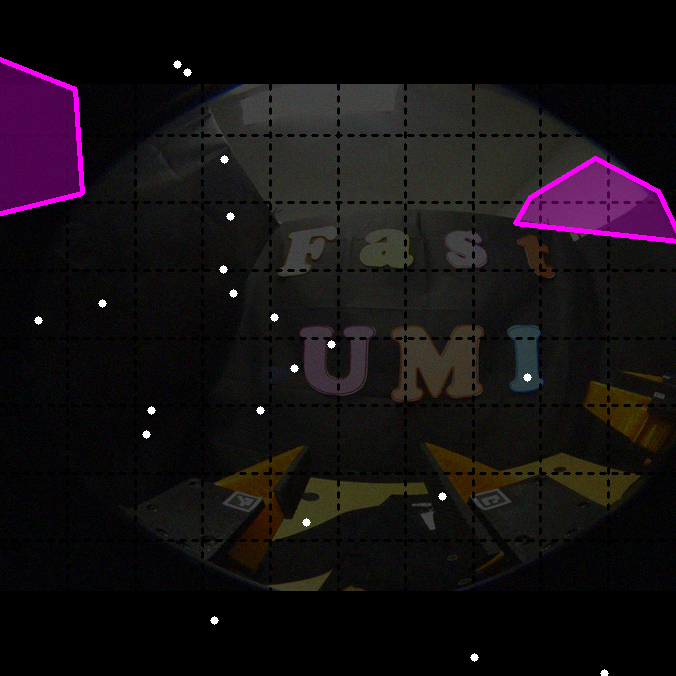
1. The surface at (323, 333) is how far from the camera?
86.2 cm
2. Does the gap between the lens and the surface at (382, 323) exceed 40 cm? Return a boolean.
true
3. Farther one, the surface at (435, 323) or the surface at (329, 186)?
the surface at (329, 186)
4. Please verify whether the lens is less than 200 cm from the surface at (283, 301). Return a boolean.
true
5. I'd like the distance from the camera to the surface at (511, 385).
59.5 cm
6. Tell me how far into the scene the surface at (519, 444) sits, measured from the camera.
52.7 cm
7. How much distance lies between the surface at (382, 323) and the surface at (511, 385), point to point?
55.2 cm
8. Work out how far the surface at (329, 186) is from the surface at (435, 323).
207.0 cm
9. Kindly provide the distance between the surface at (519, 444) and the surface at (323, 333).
92.0 cm
